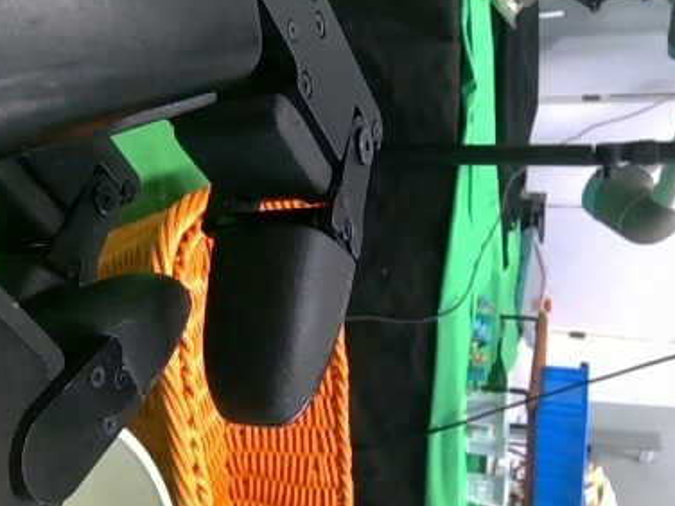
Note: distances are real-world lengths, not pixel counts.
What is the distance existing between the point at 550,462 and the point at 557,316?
112.6cm

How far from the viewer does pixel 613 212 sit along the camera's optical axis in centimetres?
151.1

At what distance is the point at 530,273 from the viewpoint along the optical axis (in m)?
1.743

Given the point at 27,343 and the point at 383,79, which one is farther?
the point at 383,79

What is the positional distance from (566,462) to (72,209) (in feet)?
3.625

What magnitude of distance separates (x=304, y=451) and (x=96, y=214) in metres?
0.388

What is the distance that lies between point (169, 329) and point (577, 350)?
7.315 ft

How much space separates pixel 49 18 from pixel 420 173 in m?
0.849

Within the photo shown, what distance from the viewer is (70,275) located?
12.6 centimetres

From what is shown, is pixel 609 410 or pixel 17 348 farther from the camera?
pixel 609 410

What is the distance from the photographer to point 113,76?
0.250ft

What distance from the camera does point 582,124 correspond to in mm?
1869

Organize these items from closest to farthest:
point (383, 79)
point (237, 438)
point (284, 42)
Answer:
point (284, 42)
point (237, 438)
point (383, 79)

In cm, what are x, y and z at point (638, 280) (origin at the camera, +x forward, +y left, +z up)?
(208.4, -85.7, -8.0)

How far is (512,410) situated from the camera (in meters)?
1.094

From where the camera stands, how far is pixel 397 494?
42.50 inches

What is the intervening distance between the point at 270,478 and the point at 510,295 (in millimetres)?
1087

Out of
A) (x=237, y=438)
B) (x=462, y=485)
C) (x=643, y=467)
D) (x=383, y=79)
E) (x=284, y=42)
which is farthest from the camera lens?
(x=643, y=467)

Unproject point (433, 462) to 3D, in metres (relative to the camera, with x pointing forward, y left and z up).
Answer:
(1.041, -0.139, -0.307)

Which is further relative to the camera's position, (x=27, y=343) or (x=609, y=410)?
(x=609, y=410)

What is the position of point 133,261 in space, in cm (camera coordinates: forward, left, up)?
(29.5, 8.7, -0.3)

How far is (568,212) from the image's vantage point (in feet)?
6.818

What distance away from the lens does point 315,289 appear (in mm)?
128
